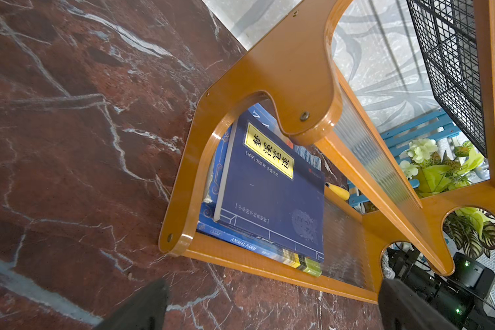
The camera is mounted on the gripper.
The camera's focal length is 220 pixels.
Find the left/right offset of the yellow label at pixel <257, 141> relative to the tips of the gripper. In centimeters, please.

1.8 centimeters to the left

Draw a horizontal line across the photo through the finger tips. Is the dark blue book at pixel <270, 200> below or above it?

above

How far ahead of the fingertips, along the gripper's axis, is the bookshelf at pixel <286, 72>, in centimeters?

11.4 centimeters

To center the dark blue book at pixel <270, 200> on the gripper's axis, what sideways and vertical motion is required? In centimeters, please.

0.2 centimeters to the left, 6.3 centimeters down

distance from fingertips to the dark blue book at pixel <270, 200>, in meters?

0.164 meters

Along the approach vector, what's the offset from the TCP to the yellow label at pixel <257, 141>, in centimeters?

19.1 centimeters

